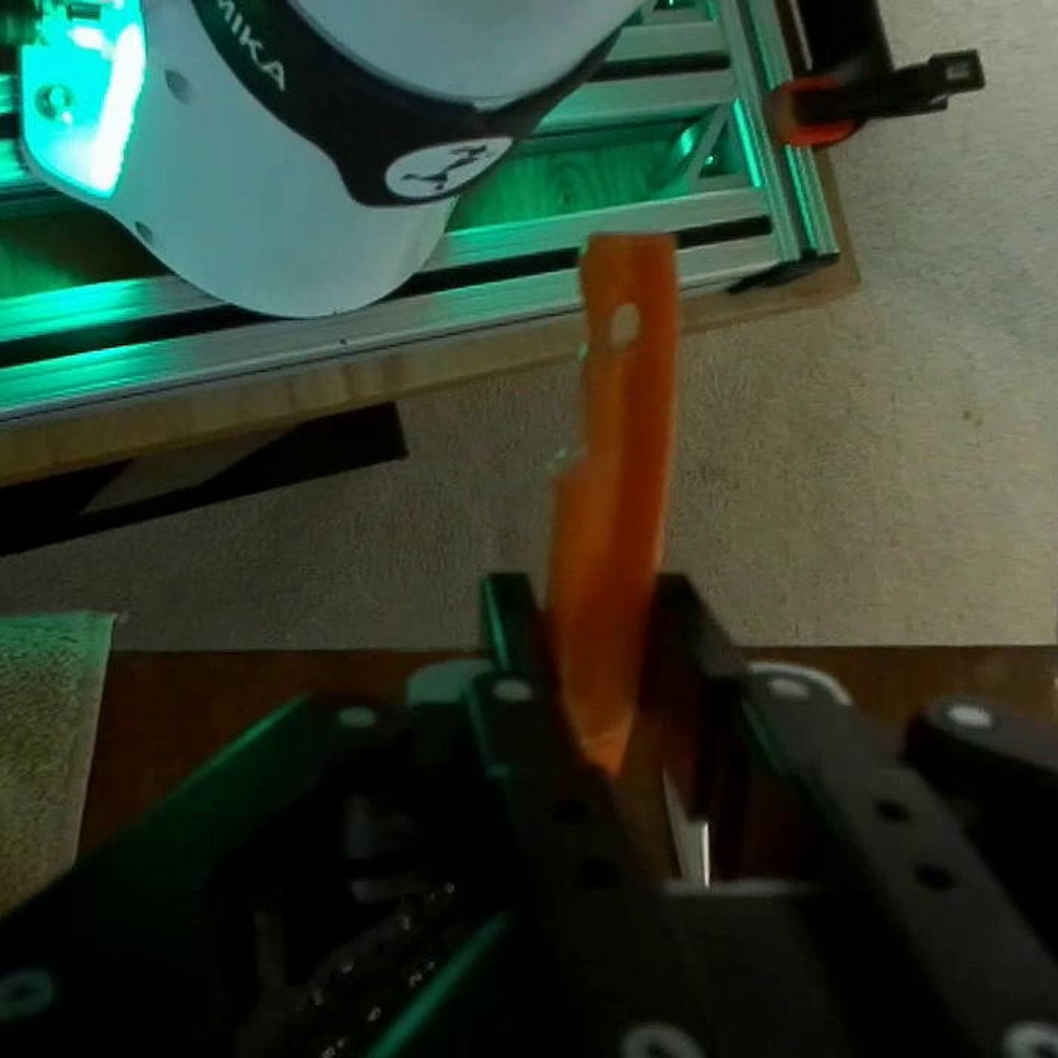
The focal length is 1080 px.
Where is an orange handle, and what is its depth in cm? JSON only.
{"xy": [609, 490], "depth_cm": 15.5}
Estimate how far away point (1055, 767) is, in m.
0.111
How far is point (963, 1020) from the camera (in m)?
0.071
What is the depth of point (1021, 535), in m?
1.632
